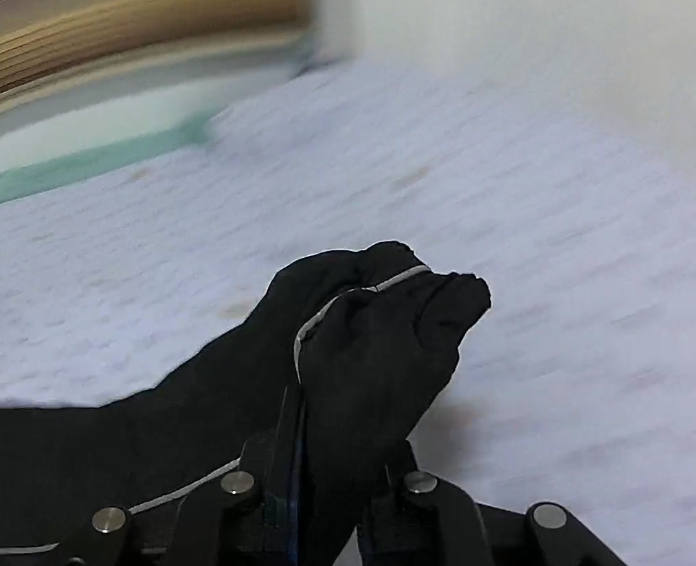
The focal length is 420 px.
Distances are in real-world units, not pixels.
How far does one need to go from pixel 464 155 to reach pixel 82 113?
0.706 m

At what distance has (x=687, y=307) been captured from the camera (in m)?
0.244

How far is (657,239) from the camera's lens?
11.33 inches

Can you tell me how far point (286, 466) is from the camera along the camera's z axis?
78mm

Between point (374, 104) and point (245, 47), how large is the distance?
0.371 m

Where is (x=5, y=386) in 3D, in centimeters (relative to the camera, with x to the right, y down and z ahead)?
(-34.1, 10.1, 31.1)

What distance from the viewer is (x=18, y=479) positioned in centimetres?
20.6

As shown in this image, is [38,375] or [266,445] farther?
[38,375]

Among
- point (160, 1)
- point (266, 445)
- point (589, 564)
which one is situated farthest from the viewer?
point (160, 1)

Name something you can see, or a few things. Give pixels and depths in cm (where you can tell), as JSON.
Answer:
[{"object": "sleeve", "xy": [369, 344]}, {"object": "bed", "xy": [603, 262], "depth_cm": 29.3}]

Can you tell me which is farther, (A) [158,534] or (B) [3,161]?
(B) [3,161]

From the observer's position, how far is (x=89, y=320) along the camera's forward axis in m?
0.389

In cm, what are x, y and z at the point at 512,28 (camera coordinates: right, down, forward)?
(26.2, -39.8, 54.2)

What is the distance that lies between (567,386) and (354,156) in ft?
1.112

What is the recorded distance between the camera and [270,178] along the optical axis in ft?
1.817

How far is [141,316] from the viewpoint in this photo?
0.393 m

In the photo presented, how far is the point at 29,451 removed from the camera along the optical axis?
223mm

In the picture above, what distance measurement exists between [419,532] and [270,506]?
0.090 ft
